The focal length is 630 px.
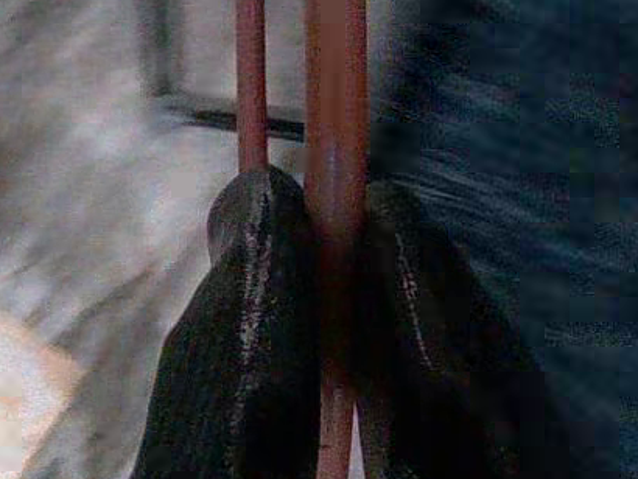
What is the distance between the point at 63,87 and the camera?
2.913ft

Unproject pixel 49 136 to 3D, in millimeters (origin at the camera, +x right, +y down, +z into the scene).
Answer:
(-385, -147, 863)

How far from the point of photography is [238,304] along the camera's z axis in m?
0.065

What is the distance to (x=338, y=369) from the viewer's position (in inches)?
3.08

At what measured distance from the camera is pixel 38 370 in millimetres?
759

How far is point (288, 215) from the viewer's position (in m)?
0.081

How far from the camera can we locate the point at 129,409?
29.56 inches

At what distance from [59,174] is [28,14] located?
286 mm

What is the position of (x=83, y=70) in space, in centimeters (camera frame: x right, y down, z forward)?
(-35.1, -25.1, 89.8)

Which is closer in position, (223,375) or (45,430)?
(223,375)

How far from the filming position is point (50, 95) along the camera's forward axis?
2.894ft

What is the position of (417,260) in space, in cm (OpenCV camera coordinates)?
(1.1, 0.2, 7.3)

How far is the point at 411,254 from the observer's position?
2.91 inches

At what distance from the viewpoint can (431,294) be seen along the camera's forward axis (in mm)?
69

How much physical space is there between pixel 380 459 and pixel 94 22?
3.251ft

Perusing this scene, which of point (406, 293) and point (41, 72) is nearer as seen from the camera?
point (406, 293)

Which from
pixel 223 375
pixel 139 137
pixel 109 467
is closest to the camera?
pixel 223 375

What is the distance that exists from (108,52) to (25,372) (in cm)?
47.2

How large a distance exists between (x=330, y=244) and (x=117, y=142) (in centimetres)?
84.3

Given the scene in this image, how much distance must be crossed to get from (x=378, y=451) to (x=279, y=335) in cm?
2.1

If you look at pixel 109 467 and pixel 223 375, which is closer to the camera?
pixel 223 375

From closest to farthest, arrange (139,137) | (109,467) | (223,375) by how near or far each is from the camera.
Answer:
(223,375)
(109,467)
(139,137)

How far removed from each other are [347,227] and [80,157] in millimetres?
848
